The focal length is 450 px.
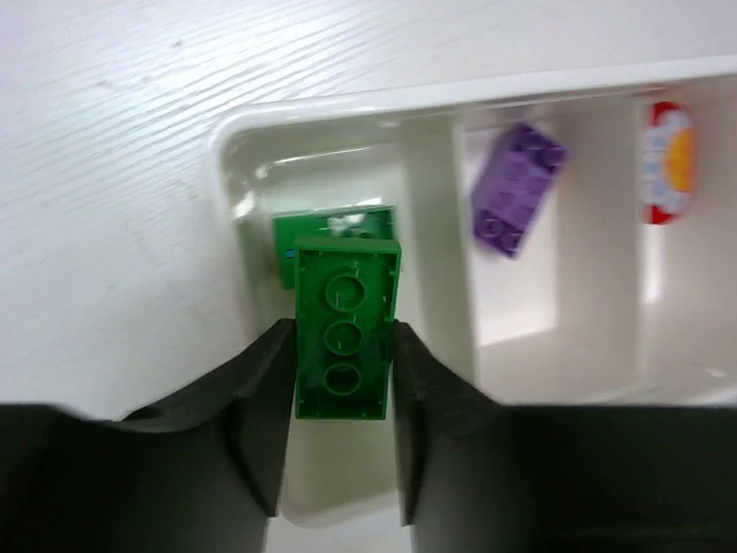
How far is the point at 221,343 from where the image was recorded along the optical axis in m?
0.233

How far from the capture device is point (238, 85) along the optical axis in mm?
210

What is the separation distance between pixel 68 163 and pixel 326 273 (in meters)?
0.142

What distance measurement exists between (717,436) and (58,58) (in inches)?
9.67

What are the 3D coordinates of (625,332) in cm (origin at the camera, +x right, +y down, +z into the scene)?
(13.7, 2.7, 23.1)

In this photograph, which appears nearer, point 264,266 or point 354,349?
point 354,349

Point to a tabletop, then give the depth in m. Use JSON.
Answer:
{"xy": [115, 138], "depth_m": 0.202}

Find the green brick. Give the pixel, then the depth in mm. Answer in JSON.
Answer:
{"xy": [343, 288], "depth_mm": 142}

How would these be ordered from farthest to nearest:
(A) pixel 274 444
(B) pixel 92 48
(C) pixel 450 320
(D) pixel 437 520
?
(C) pixel 450 320
(B) pixel 92 48
(A) pixel 274 444
(D) pixel 437 520

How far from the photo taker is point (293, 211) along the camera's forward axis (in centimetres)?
22.4

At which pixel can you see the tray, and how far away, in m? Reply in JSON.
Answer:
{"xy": [346, 110], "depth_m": 0.134}

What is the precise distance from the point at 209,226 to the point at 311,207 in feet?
0.166

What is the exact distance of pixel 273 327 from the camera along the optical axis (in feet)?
0.449

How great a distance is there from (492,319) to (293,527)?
170 mm

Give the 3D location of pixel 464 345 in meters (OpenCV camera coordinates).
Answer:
(0.059, 0.036, 0.253)

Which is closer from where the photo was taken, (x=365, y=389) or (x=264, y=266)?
(x=365, y=389)

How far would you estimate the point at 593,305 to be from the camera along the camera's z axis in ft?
0.830

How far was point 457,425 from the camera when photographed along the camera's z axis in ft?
0.219

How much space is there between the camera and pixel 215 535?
75 millimetres

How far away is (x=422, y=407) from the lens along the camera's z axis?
0.080 metres
